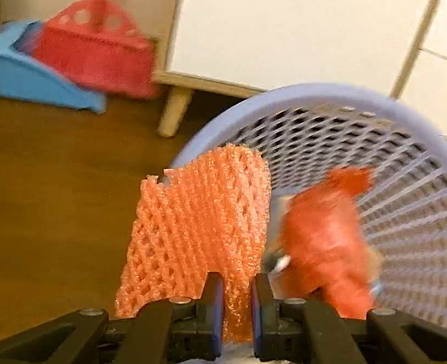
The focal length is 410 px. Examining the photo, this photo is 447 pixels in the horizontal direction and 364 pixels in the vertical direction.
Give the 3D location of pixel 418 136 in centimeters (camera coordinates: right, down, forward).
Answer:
(13.7, -3.2, 26.2)

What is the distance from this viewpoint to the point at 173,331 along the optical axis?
0.304 ft

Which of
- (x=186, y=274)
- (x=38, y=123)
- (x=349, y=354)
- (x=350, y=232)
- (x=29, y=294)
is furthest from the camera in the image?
(x=38, y=123)

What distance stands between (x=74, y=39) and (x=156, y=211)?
67.9cm

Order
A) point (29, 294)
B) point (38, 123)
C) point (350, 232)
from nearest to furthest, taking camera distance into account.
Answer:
point (350, 232)
point (29, 294)
point (38, 123)

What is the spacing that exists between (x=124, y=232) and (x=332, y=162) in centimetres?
29.4

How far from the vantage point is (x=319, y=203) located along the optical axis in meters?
0.30

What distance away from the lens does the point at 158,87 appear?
0.77 m

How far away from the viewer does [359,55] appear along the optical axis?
588 millimetres

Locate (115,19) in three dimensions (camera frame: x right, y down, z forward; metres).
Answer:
(-0.212, -0.314, 0.726)

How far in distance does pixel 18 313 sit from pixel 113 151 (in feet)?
1.06

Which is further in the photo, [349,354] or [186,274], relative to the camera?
[186,274]

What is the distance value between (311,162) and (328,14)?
33.9cm

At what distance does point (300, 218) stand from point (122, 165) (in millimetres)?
383

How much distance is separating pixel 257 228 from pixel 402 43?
1.821ft

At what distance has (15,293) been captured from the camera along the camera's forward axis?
1.288 feet

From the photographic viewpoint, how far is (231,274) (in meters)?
0.14

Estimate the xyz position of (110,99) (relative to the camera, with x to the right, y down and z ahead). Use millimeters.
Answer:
(-223, -161, 767)

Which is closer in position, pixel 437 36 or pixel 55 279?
pixel 55 279

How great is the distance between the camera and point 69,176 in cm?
56.5

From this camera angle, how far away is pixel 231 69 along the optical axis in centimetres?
60.5

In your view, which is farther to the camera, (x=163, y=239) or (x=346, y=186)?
(x=346, y=186)

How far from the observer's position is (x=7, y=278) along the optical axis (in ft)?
1.33
